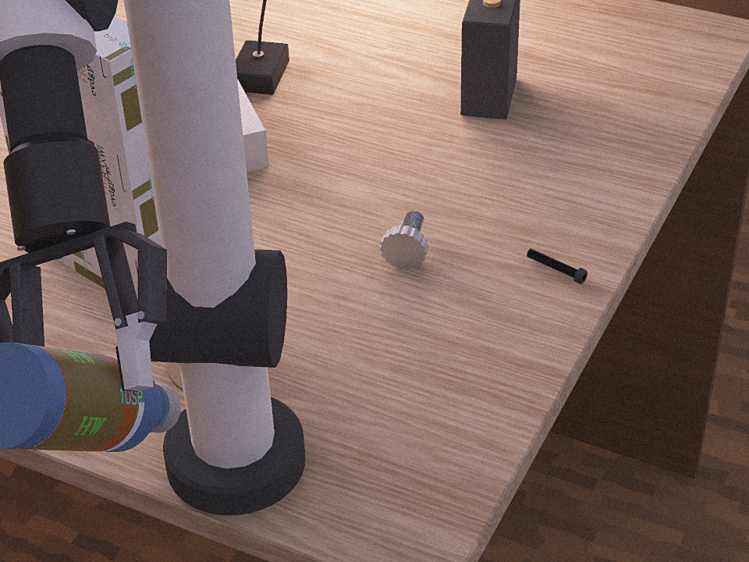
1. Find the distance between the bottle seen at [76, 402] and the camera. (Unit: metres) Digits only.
0.75
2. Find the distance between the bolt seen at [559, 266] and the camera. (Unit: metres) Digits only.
1.45
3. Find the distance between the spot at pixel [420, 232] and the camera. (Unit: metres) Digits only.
1.45
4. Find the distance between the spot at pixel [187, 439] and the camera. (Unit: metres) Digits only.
1.25
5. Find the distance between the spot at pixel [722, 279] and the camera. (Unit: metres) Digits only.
2.10
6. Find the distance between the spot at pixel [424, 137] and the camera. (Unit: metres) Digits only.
1.65
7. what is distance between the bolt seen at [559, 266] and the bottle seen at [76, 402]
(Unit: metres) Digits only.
0.78
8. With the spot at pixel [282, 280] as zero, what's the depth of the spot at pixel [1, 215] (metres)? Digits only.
0.40
